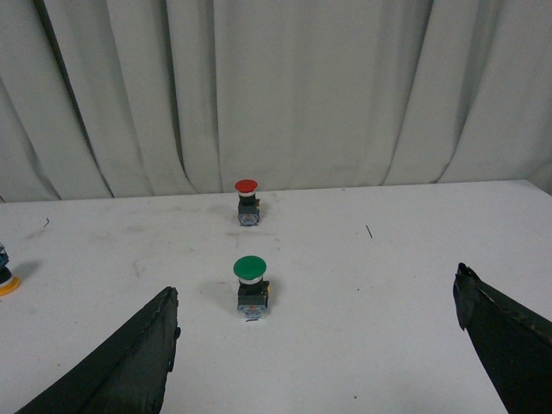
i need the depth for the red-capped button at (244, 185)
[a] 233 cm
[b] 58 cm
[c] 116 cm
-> [b]
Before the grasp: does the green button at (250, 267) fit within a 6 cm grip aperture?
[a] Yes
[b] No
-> [a]
